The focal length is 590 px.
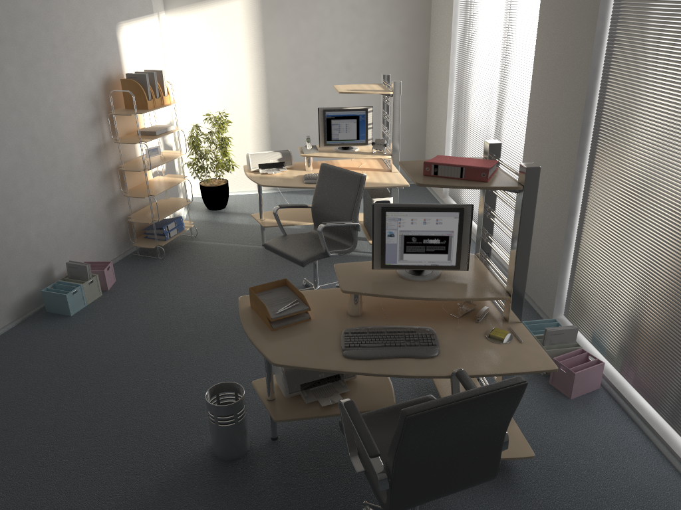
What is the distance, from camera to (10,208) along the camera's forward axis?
14.5ft

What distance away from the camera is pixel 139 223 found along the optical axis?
5786 millimetres

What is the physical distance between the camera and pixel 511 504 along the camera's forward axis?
114 inches

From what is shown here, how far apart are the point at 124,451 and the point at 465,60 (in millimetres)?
4877

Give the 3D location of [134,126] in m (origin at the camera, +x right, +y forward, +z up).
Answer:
(-1.94, 5.54, 1.21)

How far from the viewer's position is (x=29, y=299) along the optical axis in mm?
4695

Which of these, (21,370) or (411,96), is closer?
(21,370)

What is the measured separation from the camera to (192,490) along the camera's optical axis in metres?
3.02

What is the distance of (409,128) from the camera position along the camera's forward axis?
24.1ft

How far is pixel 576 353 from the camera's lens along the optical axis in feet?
12.4

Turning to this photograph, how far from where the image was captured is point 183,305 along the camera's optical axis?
480cm

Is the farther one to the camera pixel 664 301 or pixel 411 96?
pixel 411 96

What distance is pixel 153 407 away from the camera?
3.63 m

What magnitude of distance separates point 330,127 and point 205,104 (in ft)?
6.74

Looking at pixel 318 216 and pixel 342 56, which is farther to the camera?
pixel 342 56

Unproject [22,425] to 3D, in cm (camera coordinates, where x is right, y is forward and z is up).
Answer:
(-188, 350, -102)

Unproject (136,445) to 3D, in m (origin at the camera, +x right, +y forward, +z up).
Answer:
(-1.15, 3.33, -1.08)

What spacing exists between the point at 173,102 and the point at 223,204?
1557 millimetres

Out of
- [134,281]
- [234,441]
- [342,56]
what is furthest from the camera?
[342,56]

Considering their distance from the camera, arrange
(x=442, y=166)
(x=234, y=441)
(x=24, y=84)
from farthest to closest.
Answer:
(x=24, y=84) → (x=234, y=441) → (x=442, y=166)

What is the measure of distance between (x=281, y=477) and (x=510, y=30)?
12.9 feet

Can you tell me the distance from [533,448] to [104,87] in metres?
4.49

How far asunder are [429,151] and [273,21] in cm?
239
